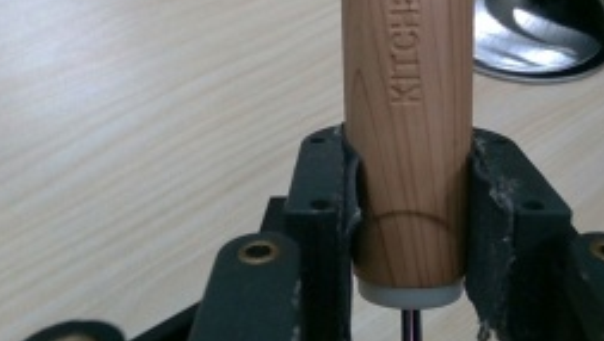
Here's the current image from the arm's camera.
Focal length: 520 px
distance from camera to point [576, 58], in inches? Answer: That's 11 in.
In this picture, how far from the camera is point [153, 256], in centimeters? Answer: That's 23 cm.
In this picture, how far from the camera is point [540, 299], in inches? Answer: The depth is 3 in.
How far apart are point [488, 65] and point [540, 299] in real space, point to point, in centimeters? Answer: Somewhere around 24 cm.
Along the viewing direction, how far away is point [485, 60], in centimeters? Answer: Close to 29 cm.
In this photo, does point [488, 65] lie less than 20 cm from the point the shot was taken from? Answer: no
